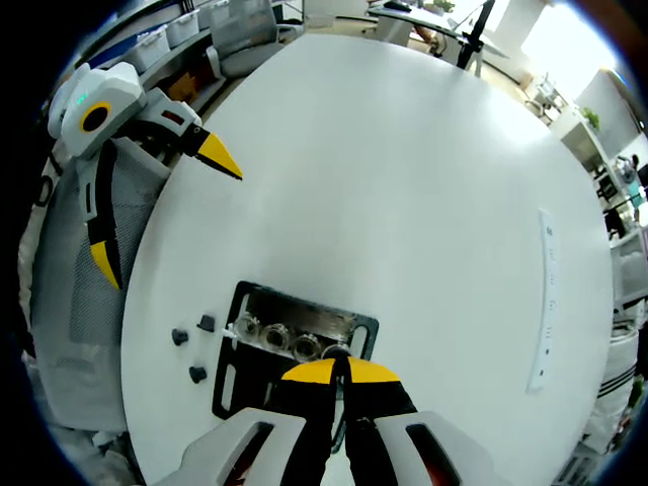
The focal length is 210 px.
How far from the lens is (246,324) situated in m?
0.158

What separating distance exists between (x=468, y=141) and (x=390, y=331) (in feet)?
1.051

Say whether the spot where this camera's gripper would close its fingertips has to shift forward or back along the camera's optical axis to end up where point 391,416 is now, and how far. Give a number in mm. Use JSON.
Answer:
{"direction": "back", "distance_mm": 69}

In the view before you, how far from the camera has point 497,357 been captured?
0.189 metres

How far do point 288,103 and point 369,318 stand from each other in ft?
1.050

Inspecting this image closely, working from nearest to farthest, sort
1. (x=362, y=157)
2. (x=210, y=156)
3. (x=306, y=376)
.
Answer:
(x=306, y=376) < (x=210, y=156) < (x=362, y=157)

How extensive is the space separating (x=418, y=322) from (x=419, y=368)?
1.95 inches

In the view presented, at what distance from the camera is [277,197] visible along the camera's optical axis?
22.5 centimetres

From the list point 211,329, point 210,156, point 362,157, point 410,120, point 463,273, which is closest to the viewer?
point 210,156

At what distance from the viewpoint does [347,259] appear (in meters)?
0.212

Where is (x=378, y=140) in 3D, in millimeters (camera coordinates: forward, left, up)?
(251, -58, 155)

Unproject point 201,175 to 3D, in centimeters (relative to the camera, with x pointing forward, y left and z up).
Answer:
(23.0, 17.4, 10.7)

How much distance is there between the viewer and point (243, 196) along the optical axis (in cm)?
22.4

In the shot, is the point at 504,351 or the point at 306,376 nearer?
the point at 306,376

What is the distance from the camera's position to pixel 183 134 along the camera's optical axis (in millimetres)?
123

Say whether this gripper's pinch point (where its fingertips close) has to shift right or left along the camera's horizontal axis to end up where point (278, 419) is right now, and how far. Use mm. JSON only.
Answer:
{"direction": "left", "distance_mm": 22}

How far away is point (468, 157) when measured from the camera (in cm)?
25.6

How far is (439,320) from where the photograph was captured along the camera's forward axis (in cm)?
20.0

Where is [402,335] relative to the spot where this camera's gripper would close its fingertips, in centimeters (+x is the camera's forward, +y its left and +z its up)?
(7.0, -6.4, -1.7)

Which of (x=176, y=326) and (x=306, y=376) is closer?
(x=306, y=376)

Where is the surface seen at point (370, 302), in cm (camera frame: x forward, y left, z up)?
(20.2, -3.5, -4.4)

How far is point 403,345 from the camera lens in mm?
193

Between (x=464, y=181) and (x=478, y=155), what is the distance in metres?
0.082

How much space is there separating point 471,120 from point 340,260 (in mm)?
371

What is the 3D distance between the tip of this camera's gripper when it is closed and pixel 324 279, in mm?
91

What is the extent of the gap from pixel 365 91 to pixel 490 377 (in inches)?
18.21

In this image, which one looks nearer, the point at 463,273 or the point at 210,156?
the point at 210,156
